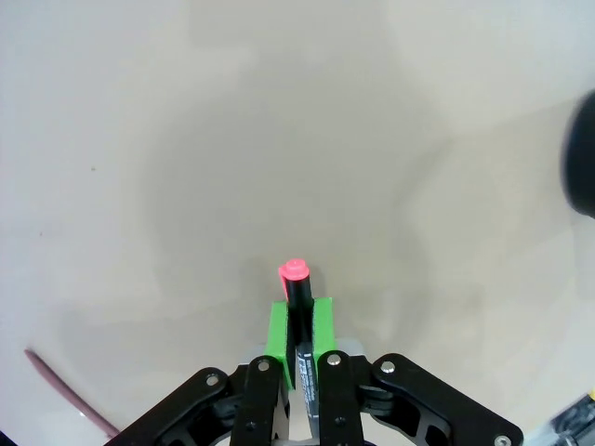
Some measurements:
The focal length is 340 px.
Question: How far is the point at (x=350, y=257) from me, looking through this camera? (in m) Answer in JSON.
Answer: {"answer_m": 0.164}

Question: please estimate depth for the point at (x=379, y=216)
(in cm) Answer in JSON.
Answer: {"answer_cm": 15.6}

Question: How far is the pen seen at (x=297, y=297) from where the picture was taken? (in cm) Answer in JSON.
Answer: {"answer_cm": 13.9}

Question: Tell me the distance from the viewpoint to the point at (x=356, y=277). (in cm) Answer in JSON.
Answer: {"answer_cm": 17.0}

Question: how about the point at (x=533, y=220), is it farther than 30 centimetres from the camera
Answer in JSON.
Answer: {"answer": false}

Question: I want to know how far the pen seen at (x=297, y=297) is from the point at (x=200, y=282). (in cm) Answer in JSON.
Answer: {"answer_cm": 5.7}

